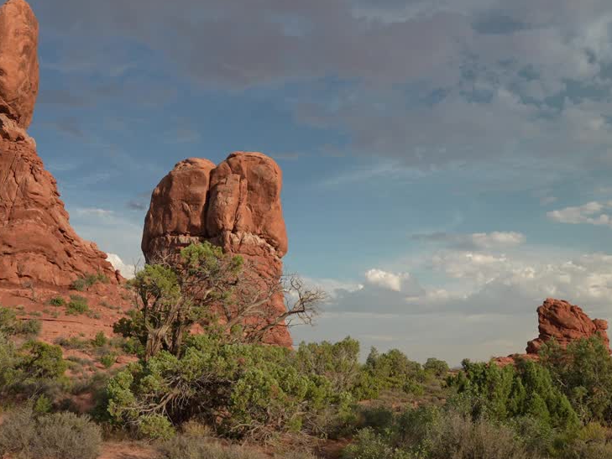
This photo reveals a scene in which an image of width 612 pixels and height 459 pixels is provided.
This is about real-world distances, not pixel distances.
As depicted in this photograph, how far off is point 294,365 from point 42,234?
2678cm

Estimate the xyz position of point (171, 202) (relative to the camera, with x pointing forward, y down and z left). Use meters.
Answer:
(42.93, -2.22, 11.29)

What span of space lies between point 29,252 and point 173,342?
81.0ft

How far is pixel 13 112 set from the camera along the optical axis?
117ft

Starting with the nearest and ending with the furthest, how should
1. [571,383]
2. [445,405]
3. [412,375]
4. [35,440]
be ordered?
[35,440], [445,405], [571,383], [412,375]

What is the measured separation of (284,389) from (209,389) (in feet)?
6.65

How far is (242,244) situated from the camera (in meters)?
41.1

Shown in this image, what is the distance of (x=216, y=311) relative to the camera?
589 inches

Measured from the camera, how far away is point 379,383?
82.6ft

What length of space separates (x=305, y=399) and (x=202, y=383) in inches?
94.4

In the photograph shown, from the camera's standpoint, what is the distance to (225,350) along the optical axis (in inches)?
474

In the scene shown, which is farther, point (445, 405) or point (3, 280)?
point (3, 280)

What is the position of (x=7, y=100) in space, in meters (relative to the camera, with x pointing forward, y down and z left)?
(34.86, -9.08, 20.96)

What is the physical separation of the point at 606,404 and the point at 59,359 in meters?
16.8

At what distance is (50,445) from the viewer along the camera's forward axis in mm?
9475

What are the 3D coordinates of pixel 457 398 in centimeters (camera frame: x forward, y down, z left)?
(1322, 407, -359)

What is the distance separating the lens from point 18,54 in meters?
34.9

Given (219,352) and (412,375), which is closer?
(219,352)

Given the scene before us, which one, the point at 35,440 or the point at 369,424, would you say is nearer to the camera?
the point at 35,440

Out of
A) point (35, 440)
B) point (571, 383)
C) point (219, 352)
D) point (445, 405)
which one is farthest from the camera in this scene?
point (571, 383)

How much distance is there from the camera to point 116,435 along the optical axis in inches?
456

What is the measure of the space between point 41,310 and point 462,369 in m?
25.5

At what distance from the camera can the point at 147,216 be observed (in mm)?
45504
